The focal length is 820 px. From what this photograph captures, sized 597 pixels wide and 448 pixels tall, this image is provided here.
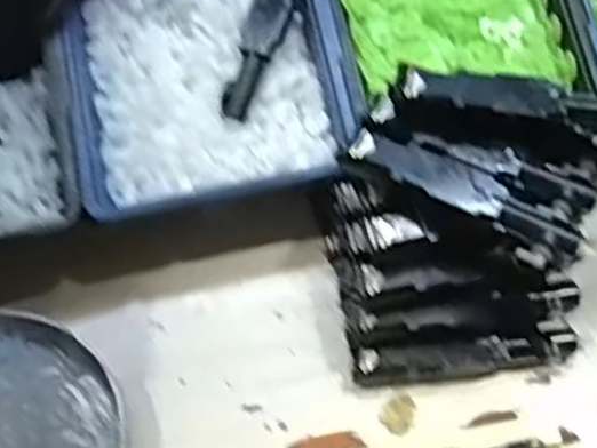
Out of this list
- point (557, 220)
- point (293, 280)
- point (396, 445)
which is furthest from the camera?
point (293, 280)

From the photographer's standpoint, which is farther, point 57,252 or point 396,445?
point 57,252

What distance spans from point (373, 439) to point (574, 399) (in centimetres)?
11.0

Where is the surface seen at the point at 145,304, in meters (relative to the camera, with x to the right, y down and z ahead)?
(-0.083, 0.044, 0.470)

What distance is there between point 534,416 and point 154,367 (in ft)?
0.67

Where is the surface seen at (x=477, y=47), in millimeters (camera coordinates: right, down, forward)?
(107, -106, 482)

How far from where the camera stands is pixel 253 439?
0.43m

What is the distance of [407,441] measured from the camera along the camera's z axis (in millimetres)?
423

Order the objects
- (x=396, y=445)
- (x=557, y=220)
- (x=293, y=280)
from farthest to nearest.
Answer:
(x=293, y=280)
(x=396, y=445)
(x=557, y=220)

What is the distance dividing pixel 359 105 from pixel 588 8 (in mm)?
152

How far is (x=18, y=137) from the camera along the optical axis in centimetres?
49.8

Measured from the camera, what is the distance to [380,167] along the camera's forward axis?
0.40 meters

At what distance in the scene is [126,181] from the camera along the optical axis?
45.2 cm

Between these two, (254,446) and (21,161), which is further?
(21,161)

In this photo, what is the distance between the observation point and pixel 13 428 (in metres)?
0.44

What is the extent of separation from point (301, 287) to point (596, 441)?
179 millimetres

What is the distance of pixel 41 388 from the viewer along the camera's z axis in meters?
0.45

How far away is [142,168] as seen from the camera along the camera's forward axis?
1.483 feet

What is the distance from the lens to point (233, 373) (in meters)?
0.45

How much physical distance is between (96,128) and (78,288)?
0.09 meters

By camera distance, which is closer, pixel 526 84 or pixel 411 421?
pixel 526 84

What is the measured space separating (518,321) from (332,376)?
4.07 inches

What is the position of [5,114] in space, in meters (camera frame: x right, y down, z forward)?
(-0.170, -0.064, 0.501)
